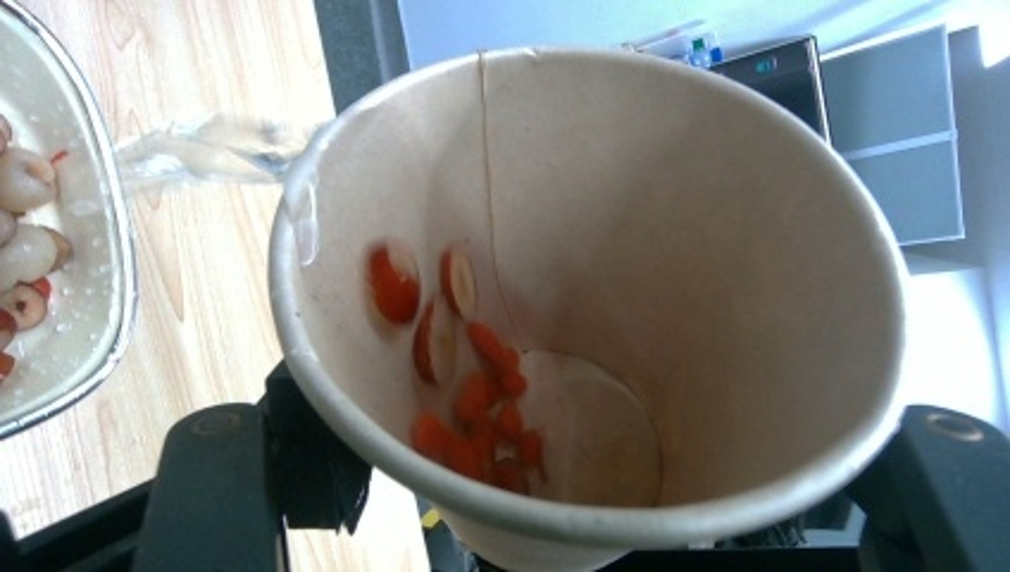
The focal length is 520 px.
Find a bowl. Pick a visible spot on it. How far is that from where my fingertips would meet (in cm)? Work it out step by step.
Where the fingertips would meet: at (544, 325), depth ≈ 11.2 cm
Bowl: at (670, 232), depth ≈ 11.2 cm
Forward = object depth − fingertip depth = 11.2 − 11.2 = 0.0 cm
Right of the fingertips ≈ 2.7 cm
Down from the fingertips ≈ -2.0 cm
Total distance = √(forward² + right² + down²) = √(0.0² + 2.7² + (-2.0)²) = 3.4 cm
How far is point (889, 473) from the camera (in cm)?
6.3
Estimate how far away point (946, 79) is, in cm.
172.2
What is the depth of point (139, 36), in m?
0.328
